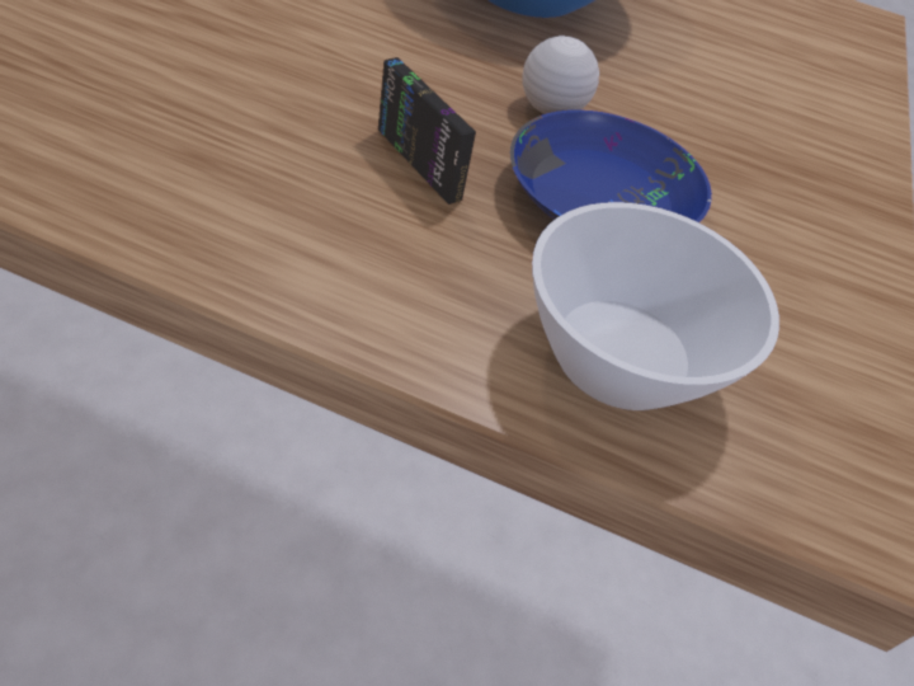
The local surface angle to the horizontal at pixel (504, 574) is 0 deg.
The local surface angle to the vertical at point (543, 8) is 46 deg.
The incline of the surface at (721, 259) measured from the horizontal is 74 deg.
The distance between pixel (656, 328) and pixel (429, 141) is 12.9 centimeters.
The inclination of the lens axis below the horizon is 48 deg.
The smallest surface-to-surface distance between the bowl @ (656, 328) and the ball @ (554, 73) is 10.9 centimeters.
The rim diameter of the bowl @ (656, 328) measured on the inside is 8.5 centimeters.
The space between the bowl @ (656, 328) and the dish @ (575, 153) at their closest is 1.2 centimeters.
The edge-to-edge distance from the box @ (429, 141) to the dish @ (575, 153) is 2.1 centimeters.
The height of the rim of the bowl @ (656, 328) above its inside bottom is 3.6 centimeters.
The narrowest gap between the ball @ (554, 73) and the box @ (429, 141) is 7.1 centimeters.
